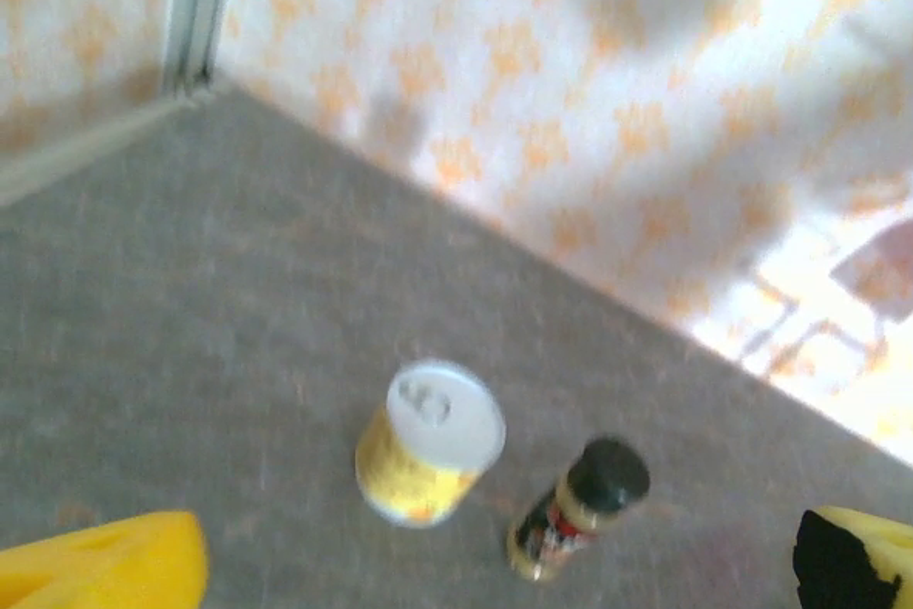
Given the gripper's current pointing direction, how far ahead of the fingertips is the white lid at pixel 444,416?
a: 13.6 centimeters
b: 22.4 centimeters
b
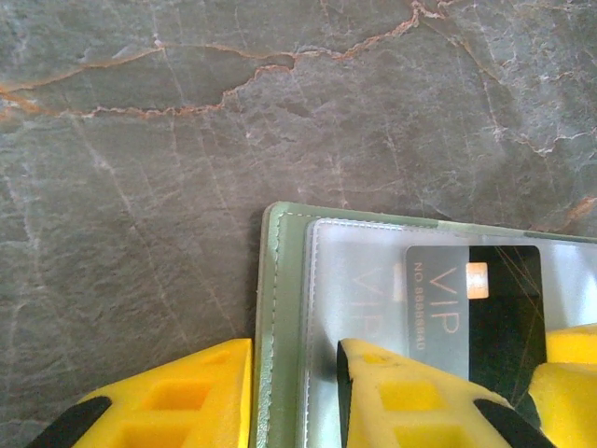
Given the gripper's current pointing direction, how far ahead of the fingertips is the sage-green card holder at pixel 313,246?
1.7 centimeters
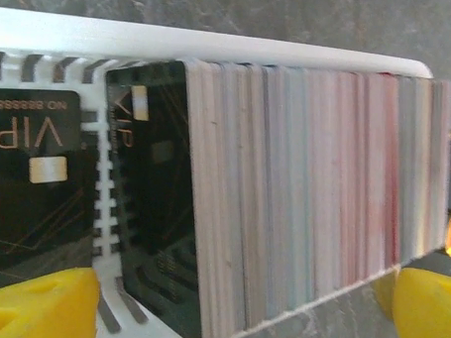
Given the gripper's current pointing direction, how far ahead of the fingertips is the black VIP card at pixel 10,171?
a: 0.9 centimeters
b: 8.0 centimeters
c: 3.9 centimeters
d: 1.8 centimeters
c
